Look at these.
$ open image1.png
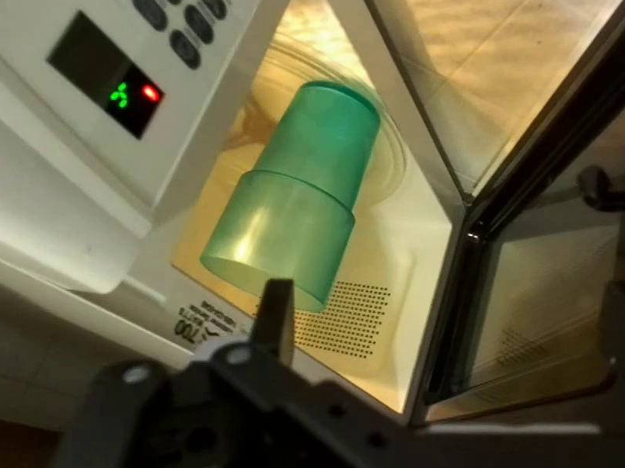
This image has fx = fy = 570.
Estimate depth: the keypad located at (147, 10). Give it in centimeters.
18.8
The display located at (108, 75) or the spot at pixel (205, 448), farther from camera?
display located at (108, 75)
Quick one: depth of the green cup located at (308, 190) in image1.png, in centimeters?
34.6
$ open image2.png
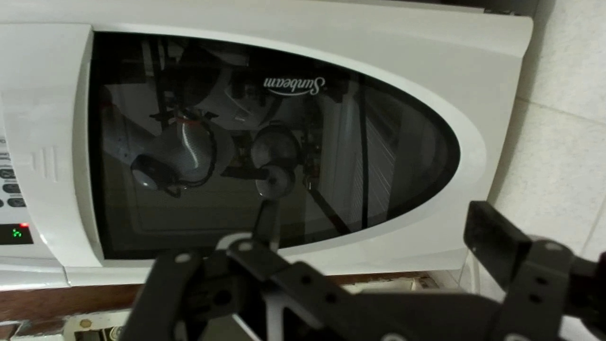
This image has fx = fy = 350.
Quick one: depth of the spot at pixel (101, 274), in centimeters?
29.8
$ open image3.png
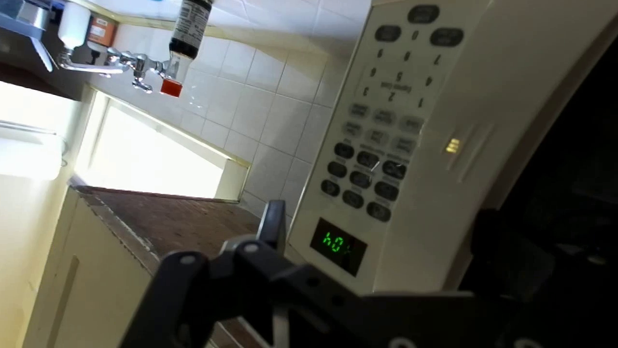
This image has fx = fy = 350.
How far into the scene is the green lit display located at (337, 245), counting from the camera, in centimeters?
20.5
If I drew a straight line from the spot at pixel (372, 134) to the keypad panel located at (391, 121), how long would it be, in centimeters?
1.3
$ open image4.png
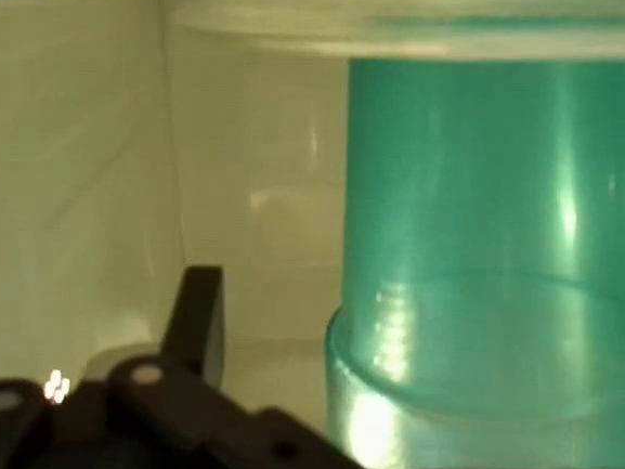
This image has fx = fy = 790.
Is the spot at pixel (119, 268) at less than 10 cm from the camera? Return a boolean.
False
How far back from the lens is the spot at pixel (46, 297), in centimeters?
18.4
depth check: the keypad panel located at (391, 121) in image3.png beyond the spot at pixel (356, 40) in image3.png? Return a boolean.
False
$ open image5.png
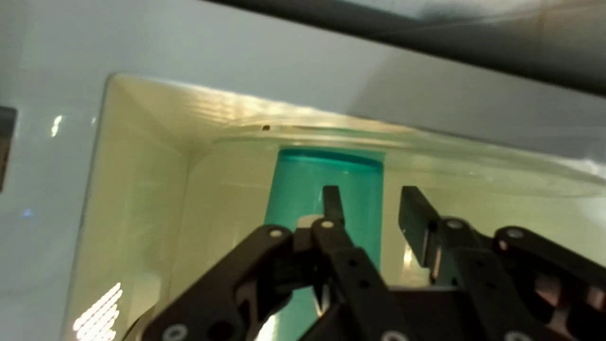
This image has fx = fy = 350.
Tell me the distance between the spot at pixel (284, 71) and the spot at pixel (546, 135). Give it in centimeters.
11.8
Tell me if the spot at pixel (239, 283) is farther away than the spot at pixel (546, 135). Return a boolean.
False
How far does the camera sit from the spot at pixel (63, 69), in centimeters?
11.3
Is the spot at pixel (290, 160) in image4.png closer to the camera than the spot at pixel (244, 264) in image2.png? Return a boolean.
False
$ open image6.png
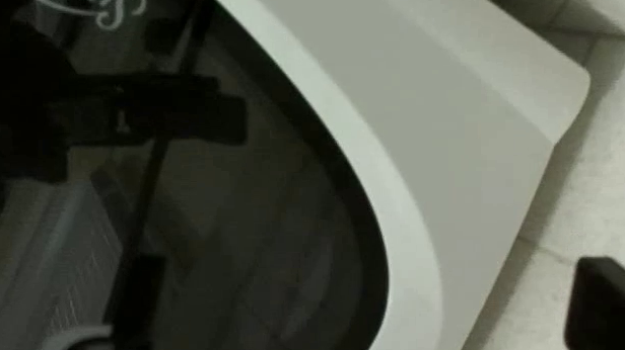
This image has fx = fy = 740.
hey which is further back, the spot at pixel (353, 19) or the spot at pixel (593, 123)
spot at pixel (593, 123)
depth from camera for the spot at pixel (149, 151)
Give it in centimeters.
24.6
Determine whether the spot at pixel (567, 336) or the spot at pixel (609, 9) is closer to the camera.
spot at pixel (567, 336)
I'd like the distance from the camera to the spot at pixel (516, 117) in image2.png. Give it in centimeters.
32.1
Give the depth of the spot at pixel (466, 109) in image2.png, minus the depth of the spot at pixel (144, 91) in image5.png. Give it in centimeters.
16.2
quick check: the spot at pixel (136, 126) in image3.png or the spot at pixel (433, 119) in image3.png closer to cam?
spot at pixel (433, 119) in image3.png
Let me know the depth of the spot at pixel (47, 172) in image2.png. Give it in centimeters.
24.6
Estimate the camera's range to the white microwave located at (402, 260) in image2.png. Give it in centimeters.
37.0
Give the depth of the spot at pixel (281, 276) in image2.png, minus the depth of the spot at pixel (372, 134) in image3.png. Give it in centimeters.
-10.9
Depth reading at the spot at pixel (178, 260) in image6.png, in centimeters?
25.9
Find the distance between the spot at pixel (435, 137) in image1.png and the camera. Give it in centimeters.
49.4
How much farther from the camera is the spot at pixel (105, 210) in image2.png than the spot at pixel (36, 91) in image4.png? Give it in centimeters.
10.3
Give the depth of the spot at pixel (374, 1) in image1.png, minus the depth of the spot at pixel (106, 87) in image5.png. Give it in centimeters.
26.1
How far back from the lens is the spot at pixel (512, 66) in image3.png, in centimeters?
13.8
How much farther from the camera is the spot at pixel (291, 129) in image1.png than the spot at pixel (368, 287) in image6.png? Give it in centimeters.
7.8
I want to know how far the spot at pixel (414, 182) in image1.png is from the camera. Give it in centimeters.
47.1
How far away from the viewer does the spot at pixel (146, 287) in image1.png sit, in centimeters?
22.9
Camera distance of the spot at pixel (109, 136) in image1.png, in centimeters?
17.9
